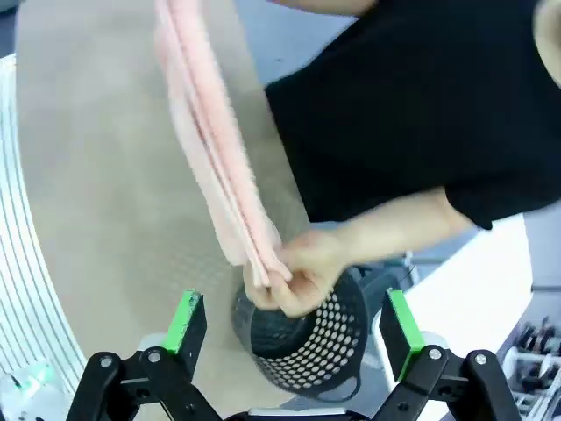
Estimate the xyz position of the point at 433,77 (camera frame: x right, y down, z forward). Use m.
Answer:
(0.232, -0.212, 0.415)

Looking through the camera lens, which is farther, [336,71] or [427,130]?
[336,71]

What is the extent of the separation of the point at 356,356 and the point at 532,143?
48.8 cm

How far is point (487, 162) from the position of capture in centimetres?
42.1

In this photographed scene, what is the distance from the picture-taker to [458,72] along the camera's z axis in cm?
38.4

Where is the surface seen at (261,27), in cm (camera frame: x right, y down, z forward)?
(-12.9, -121.4, 179.4)

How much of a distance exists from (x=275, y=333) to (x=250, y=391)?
0.506ft

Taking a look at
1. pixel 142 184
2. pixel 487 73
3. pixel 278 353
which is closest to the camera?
pixel 487 73

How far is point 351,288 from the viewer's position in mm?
599

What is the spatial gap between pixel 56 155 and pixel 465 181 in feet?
2.573

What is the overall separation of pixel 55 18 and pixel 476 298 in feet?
5.468

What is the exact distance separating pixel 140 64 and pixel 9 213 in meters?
0.496

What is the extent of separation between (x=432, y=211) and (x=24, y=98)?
0.866 metres

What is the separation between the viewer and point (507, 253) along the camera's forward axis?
1231 mm

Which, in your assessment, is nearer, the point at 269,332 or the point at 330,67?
the point at 330,67

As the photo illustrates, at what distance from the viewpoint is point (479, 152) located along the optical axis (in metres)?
0.420

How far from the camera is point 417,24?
399 millimetres

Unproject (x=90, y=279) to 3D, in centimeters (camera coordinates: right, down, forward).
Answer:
(-38.2, 12.7, 54.7)

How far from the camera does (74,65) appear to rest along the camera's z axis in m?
0.556

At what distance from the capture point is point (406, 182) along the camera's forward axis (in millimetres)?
546

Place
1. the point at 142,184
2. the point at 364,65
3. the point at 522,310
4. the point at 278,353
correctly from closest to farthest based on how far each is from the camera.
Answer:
1. the point at 364,65
2. the point at 142,184
3. the point at 278,353
4. the point at 522,310

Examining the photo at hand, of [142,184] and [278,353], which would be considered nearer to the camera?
[142,184]

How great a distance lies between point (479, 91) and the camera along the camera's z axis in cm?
37.5
